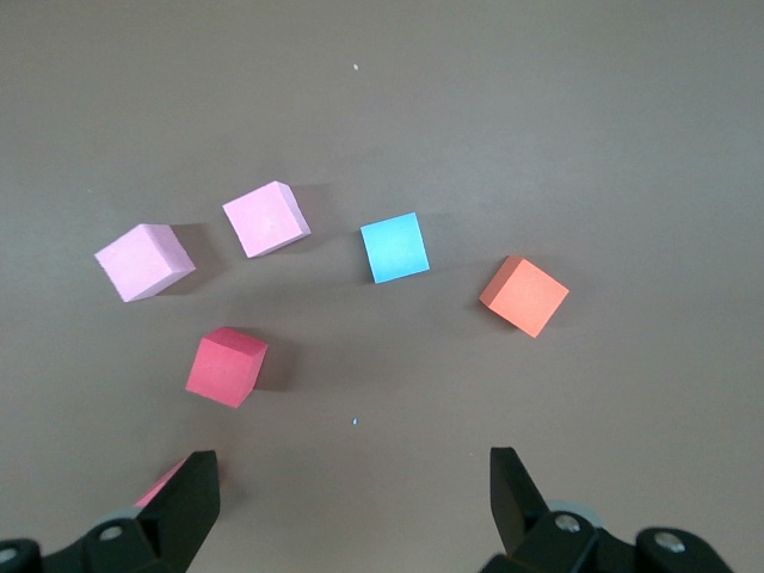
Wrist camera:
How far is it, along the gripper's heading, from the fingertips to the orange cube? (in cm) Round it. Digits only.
31
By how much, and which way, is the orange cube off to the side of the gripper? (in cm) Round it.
right 16
